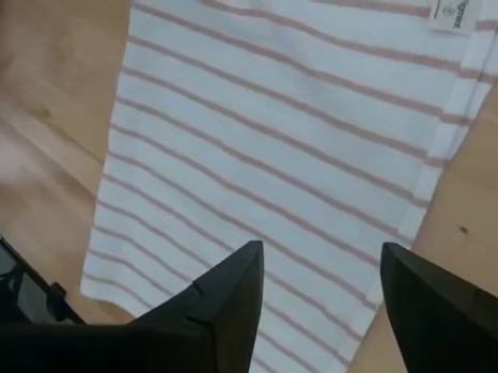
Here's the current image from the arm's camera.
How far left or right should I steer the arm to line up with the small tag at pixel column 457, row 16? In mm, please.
right: 108 mm
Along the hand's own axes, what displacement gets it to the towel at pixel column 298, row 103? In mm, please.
left: 3 mm, up: 24 mm and forward: 215 mm
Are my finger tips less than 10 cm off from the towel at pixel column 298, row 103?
no
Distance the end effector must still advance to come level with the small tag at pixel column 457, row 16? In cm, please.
around 17.6 cm
